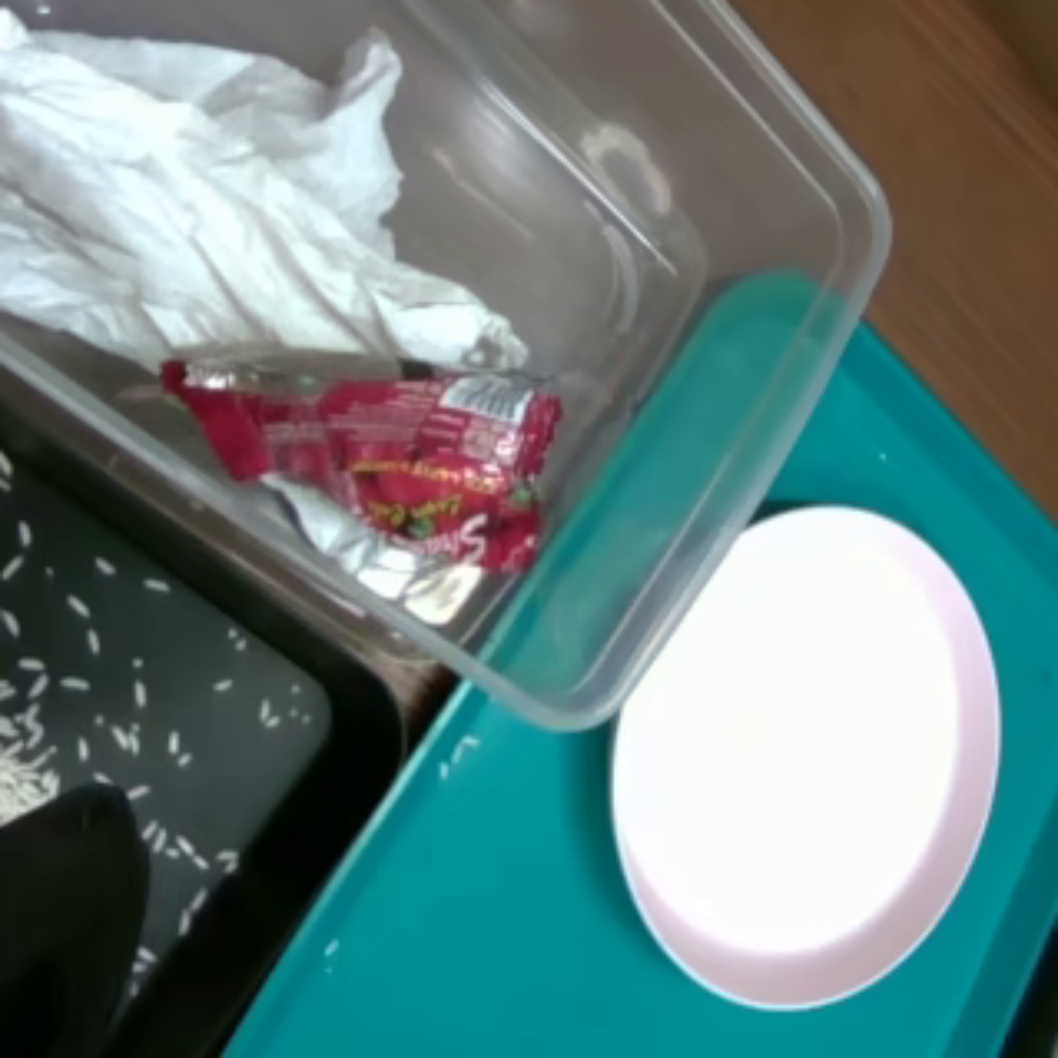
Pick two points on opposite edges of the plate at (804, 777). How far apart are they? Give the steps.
Real size ≈ 18.6 cm
Opposite edges: (680, 965), (947, 565)
Size in the image = √((947 − 680)² + (965 − 565)²) = 481 px
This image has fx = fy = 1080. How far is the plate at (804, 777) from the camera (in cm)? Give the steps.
Depth = focal length × real size ÷ size in the image = 1080 × 18.6 ÷ 481 = 41.8 cm
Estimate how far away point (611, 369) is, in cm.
38.4
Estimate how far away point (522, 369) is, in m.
0.332
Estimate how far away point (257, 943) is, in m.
0.309
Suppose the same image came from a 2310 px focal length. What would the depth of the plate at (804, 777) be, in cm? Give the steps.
Depth = focal length × real size ÷ size in the image = 2310 × 18.6 ÷ 481 = 89.3 cm
